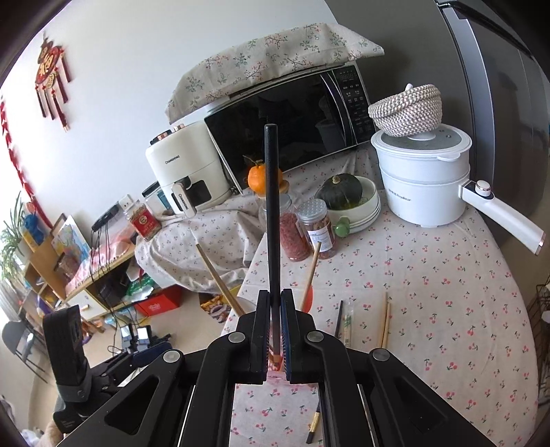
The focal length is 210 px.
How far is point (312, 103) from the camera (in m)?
0.47
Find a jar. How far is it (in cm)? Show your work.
Location: (312, 213)
Endpoints: (307, 234), (330, 223)
Size in the image = sqrt((330 - 307)**2 + (234 - 223)**2) = 25 px
True size ~ 5.0 cm
Depth = focal length * true size / size in the image = 210 * 5.0 / 25 = 42.0 cm
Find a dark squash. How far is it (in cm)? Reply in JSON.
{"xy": [340, 191], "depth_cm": 43.6}
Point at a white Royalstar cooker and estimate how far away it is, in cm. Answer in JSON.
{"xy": [425, 168], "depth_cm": 29.0}
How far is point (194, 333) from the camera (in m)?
0.83
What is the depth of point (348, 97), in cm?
45.6
